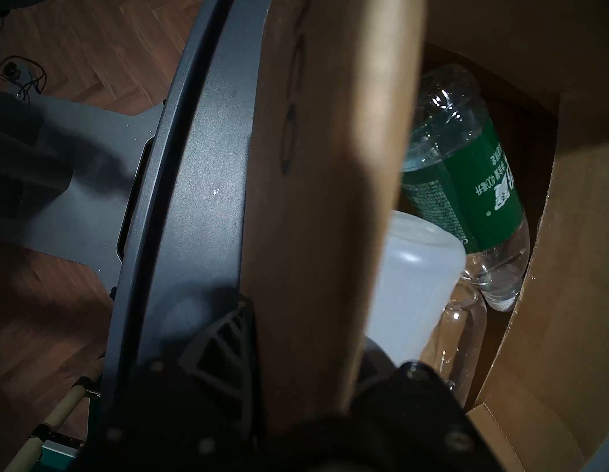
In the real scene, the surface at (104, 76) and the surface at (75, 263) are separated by 73.9 cm, point to point.
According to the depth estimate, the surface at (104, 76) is 93.8 cm from the camera.
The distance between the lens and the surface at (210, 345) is 7.6 cm.
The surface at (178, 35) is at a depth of 101.0 cm.
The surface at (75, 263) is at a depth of 92.1 cm.
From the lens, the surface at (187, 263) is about 26.8 cm away.
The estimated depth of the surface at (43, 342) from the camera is 88.3 cm.
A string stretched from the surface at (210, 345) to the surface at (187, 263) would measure 21.2 cm.
